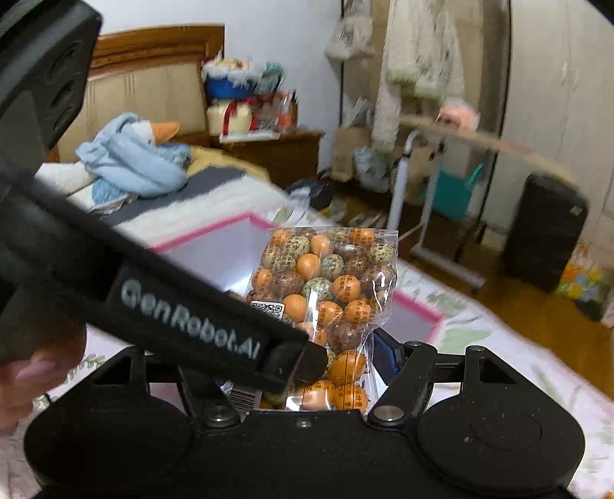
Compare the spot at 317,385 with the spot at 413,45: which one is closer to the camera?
spot at 317,385
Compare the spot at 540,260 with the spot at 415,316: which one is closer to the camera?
spot at 415,316
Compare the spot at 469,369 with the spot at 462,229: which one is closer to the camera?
spot at 469,369
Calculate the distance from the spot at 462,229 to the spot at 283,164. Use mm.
928
